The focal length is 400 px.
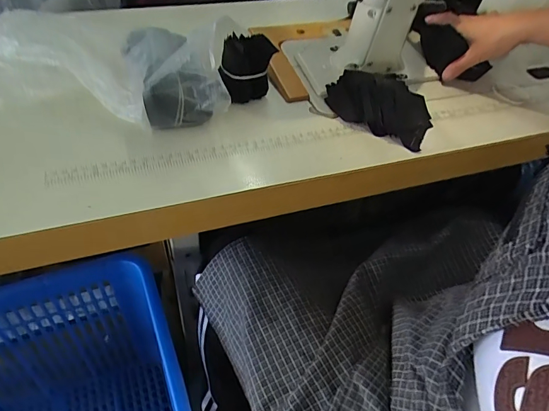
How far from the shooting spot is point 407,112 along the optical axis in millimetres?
508

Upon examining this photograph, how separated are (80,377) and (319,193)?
1.864 feet

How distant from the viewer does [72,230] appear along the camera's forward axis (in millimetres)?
362

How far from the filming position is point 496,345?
0.214 meters

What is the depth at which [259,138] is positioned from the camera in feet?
1.558

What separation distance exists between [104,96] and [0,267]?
0.716ft

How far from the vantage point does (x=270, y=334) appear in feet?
1.451

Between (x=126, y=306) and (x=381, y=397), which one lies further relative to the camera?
(x=126, y=306)

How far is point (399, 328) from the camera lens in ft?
1.374

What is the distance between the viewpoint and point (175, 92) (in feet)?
1.420

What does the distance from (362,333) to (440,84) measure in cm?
38.8

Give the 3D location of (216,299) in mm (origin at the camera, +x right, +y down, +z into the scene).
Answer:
(-75, 120, 511)

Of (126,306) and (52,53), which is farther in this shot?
(126,306)

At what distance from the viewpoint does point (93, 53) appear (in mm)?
492

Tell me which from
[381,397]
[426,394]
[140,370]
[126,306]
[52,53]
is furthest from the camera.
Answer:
[140,370]

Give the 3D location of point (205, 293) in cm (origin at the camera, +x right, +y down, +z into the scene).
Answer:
(-9.2, 11.7, 52.9)

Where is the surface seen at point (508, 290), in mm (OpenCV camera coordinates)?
(132, 48, 230)

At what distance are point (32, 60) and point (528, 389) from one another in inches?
22.57

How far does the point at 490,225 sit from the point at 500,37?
269 mm

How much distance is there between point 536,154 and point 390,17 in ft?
0.883

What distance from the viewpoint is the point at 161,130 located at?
467 millimetres

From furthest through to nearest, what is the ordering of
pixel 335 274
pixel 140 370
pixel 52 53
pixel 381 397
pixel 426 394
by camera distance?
1. pixel 140 370
2. pixel 335 274
3. pixel 52 53
4. pixel 381 397
5. pixel 426 394

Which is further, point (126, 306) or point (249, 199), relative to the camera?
point (126, 306)
